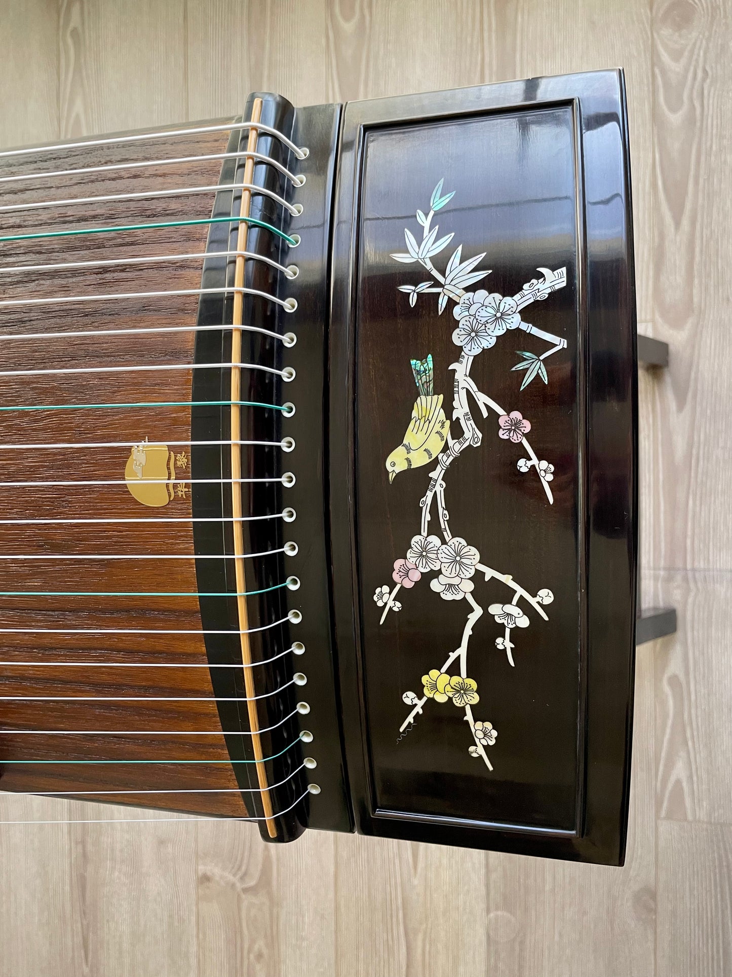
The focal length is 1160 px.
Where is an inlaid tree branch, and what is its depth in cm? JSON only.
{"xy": [447, 448], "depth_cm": 52.3}
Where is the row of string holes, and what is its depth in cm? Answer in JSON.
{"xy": [287, 481], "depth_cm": 54.8}
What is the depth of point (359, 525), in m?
0.54
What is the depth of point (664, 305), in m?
0.77
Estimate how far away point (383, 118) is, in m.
0.56
